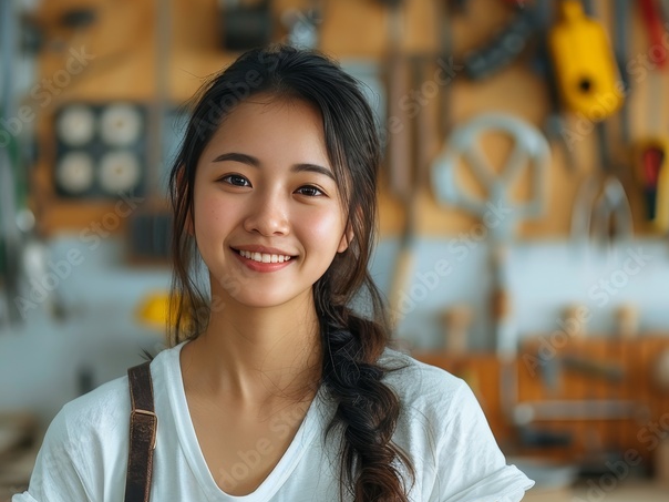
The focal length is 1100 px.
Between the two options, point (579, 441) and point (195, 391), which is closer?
point (195, 391)

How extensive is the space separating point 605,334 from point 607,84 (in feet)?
2.28

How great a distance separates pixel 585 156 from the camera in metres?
3.10

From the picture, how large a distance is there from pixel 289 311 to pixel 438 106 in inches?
70.4

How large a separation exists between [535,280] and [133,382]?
1.90 meters

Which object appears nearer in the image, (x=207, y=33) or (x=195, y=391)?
(x=195, y=391)

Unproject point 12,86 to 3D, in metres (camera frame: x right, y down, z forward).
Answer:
(-0.86, -0.44, 2.93)

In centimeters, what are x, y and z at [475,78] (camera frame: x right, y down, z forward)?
(39, -48, 307)

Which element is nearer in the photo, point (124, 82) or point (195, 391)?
point (195, 391)

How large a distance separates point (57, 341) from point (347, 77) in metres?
1.99

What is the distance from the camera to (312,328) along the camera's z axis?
147 cm

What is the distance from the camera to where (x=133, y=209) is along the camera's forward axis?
3136 millimetres

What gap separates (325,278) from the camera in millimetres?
1518

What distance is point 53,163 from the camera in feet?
10.3

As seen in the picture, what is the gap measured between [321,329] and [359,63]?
5.73 feet

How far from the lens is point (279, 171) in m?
1.34

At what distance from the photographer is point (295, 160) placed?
135 centimetres

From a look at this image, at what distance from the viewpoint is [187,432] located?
1.38 m

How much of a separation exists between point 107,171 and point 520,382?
4.27 ft

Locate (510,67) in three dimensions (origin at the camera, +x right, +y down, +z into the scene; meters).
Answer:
(0.49, -0.51, 3.11)

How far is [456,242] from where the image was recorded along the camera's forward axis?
3133 mm
